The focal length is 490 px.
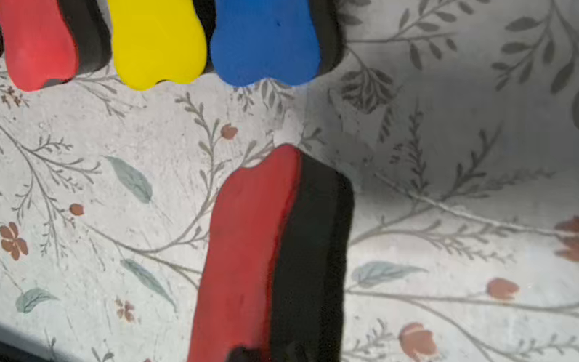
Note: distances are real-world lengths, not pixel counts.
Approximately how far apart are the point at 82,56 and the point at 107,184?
5.6cm

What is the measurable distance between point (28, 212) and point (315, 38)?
6.77 inches

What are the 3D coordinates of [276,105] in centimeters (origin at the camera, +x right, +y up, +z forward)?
(-0.5, 2.5, 16.8)

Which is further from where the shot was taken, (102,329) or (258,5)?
(102,329)

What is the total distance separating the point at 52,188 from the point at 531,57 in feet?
0.652

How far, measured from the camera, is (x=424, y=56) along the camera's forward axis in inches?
5.72

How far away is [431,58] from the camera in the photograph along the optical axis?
0.475ft

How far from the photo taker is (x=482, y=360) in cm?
16.6

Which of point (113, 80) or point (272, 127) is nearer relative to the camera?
point (272, 127)

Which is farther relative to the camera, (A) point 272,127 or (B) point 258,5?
(A) point 272,127

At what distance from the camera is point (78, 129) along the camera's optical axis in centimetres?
20.7

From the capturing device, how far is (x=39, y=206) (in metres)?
0.229

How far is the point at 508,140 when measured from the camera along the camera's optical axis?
0.144 meters

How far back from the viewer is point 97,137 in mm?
204

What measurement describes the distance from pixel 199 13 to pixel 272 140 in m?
0.048

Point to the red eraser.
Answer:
[253,308]

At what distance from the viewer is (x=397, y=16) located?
145 millimetres

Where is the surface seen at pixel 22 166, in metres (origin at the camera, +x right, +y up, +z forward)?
(-0.126, 0.007, 0.227)
